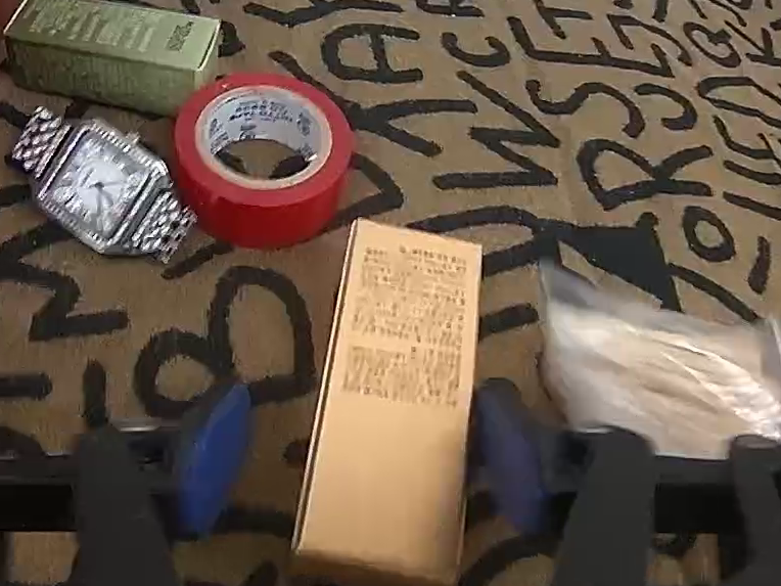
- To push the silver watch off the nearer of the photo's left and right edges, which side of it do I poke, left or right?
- Right.
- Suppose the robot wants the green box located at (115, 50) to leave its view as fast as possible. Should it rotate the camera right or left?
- Right.
